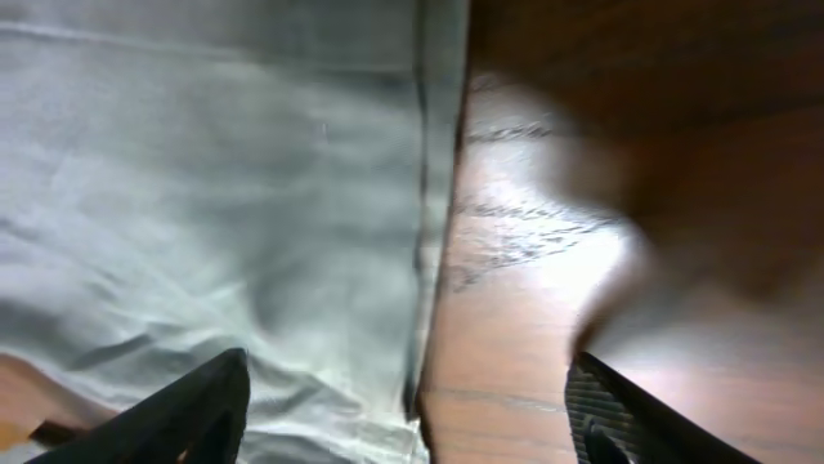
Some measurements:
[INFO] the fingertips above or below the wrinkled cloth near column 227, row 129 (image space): Below
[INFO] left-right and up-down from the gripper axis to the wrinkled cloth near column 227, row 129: Left by 40 millimeters, then up by 53 millimeters
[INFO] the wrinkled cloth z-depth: 92 millimeters
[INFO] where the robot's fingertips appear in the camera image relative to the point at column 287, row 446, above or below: Above
